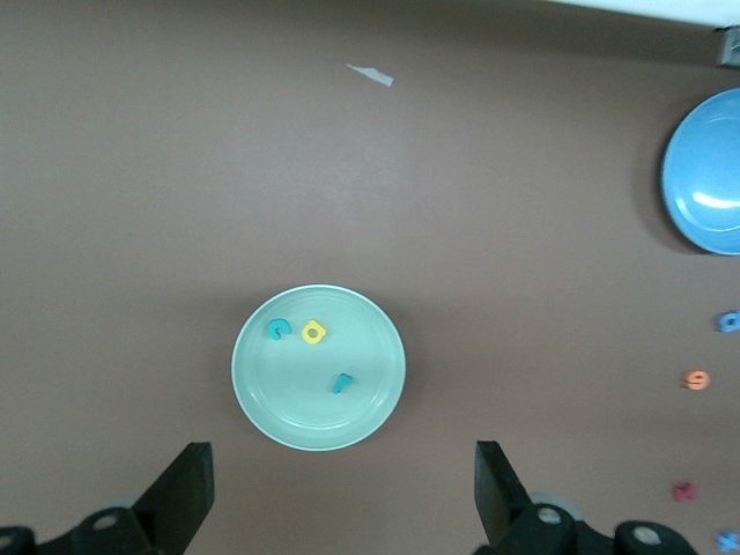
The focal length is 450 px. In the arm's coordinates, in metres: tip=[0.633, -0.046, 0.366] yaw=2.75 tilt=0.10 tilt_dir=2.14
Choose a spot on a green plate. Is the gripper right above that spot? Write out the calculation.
Green plate: at (283, 376)
Spot straight below the gripper: (340, 293)
Error right in the picture ≈ -0.070 m
Error up in the picture ≈ -0.099 m
Picture right, in the arm's axes = (cos(yaw), sin(yaw)) = (cos(2.75), sin(2.75)) = (-0.924, 0.382)
Picture up, in the arm's axes = (-sin(yaw), cos(yaw)) = (-0.382, -0.924)
Move = error right × picture right + error up × picture up = -0.070 × (-0.924, 0.382) + (-0.099) × (-0.382, -0.924) = (0.102, 0.065) m
Target = tip + move = (0.633, -0.046) + (0.102, 0.065) = (0.735, 0.019) m
Distance to move = √(0.102² + 0.065²) = 0.121 m
Lined up (within 0.02 m)? 0.121 ≥ 0.02, so no
